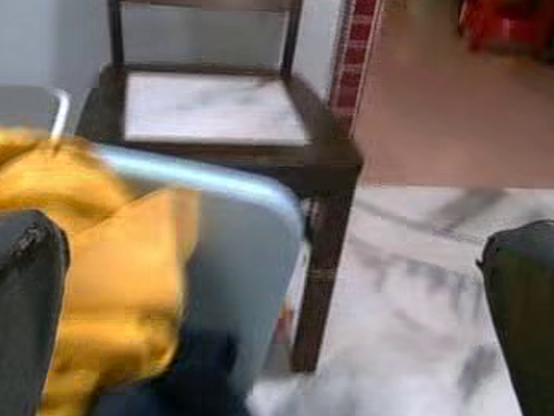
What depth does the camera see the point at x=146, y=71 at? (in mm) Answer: 1182 mm, roughly.
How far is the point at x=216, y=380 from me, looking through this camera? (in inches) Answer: I'd estimate 12.6 in.
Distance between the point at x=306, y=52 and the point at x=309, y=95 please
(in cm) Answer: Just about 22.0 cm.
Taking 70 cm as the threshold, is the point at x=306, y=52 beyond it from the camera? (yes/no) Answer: Yes.
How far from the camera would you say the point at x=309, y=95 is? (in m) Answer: Depth: 1.158 m.
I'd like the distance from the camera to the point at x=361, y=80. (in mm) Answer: Somewhere near 1397 mm.
